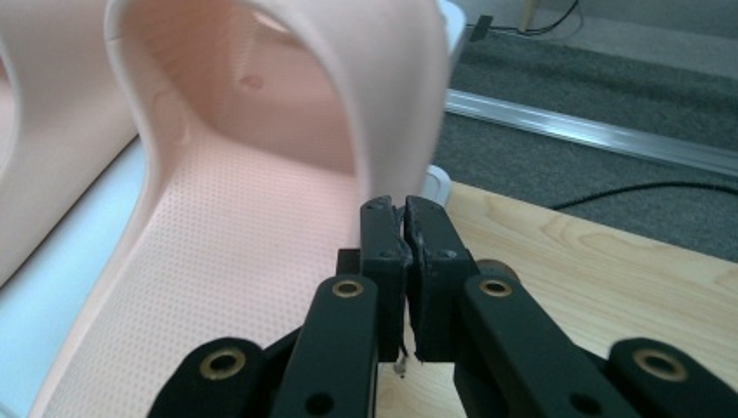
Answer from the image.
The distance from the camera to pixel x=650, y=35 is 123.3 cm.
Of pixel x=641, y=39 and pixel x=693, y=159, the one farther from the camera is pixel x=641, y=39.
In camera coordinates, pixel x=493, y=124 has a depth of 117.0 cm.
